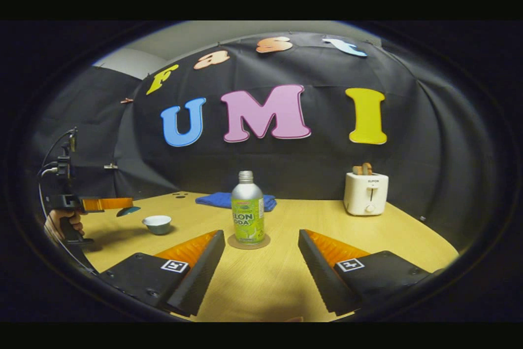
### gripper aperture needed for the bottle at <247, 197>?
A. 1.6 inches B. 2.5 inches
B

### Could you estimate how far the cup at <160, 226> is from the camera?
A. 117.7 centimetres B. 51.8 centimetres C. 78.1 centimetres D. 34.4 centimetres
D

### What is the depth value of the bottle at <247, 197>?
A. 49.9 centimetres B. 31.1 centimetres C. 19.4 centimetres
B

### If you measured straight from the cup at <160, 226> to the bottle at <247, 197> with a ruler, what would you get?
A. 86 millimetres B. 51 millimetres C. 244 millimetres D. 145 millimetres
C

